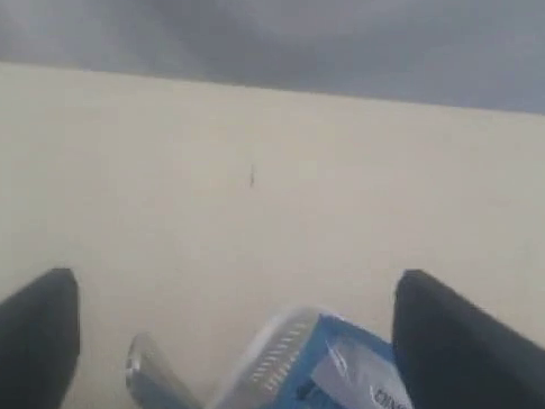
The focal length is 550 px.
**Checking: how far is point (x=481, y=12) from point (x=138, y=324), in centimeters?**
50.3

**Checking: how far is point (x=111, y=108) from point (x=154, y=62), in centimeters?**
28.2

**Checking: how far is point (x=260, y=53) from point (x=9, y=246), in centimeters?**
40.3

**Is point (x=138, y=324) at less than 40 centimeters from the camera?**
Yes.

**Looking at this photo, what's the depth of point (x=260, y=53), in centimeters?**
60.6

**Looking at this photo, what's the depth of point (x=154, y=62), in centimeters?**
59.3

